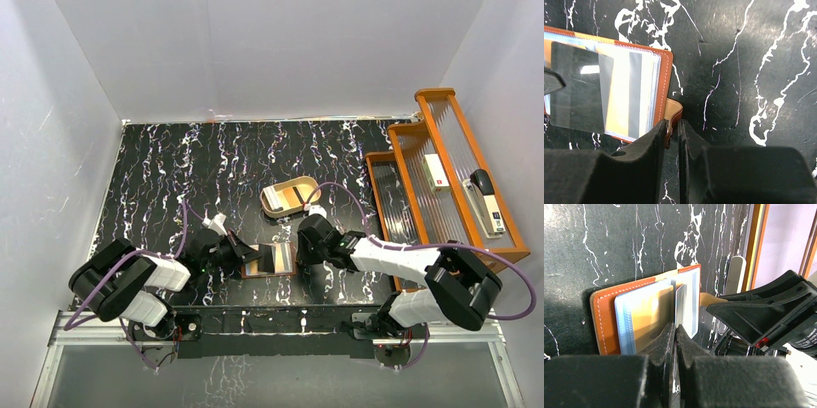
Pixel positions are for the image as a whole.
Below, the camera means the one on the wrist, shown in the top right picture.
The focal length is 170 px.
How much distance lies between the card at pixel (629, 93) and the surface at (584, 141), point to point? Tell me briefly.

distance from the card at pixel (629, 93) to the surface at (584, 141) is roughly 104 mm

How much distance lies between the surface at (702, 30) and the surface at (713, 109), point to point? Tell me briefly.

distance from the surface at (702, 30) to the surface at (713, 109) is roughly 66 mm

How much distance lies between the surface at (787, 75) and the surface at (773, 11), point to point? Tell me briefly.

distance from the surface at (787, 75) to the surface at (773, 11) is roughly 47 mm

